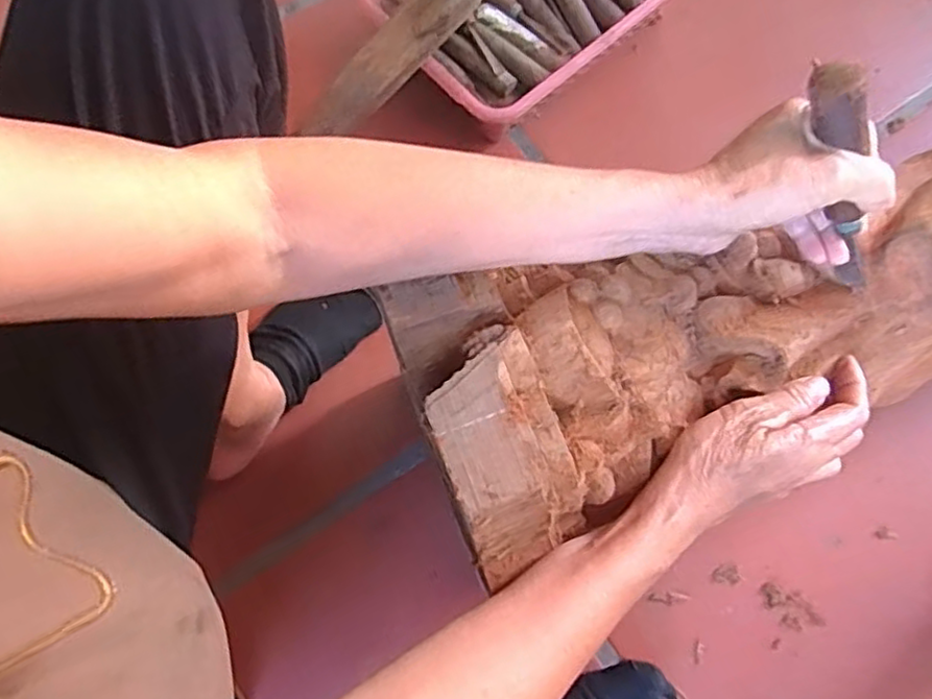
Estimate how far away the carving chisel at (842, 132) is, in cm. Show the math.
Endpoints: (836, 60), (853, 287)
Actual size ≈ 12.9 cm
Size in the image = √((853 - 836)² + (287 - 60)²) = 228 px
Focal length ≈ 690 px
Depth = focal length × actual size / size in the image = 690 × 12.9 / 228 = 39.0 cm
